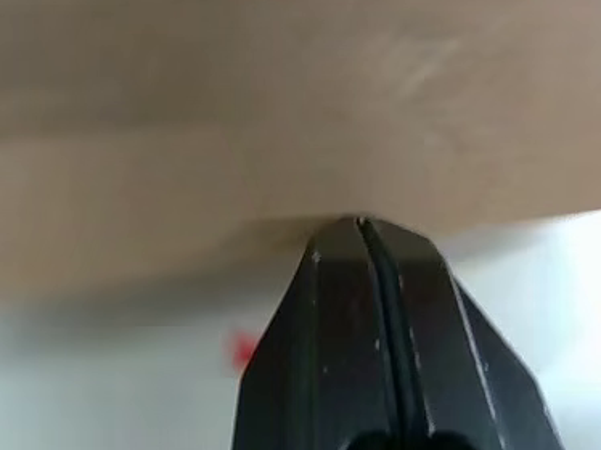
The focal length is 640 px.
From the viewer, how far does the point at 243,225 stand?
0.090 meters

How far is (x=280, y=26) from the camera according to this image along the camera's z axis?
7.8 centimetres

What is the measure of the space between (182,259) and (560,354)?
0.079 metres

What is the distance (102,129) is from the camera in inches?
3.06

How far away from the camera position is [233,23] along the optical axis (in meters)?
0.076

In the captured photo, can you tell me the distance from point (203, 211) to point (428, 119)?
1.35 inches

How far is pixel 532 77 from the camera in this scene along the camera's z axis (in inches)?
3.56

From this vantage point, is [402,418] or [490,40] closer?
[402,418]

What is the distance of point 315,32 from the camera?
79mm

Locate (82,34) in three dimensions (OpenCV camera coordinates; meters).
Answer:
(-0.025, -0.022, 0.072)

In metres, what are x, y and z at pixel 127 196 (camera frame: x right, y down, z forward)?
(-0.022, -0.004, 0.083)

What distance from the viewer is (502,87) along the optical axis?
0.090 metres

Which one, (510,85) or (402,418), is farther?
(510,85)

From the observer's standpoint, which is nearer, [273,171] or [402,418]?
[402,418]

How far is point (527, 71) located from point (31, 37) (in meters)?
0.066

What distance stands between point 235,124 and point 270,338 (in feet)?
0.094

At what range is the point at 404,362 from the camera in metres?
0.065

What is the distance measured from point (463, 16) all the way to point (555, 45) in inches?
0.63

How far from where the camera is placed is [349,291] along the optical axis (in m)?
0.071

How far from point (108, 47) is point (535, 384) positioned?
0.060m

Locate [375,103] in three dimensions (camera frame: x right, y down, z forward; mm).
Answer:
(10, -17, 86)
